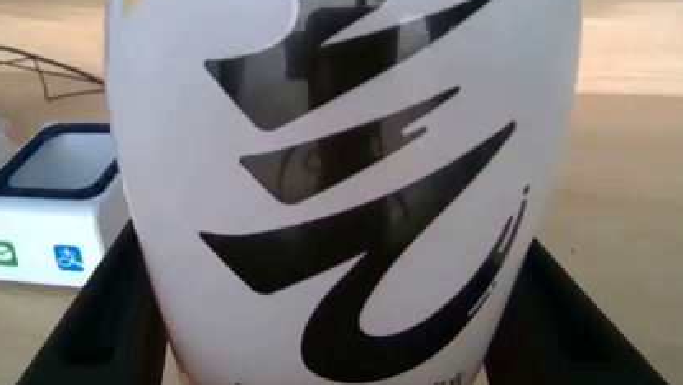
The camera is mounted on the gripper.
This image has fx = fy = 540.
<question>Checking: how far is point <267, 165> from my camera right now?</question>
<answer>6.4cm</answer>
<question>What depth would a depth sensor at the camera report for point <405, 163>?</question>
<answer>6.6cm</answer>
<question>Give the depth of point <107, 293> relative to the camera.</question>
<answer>8.8cm</answer>
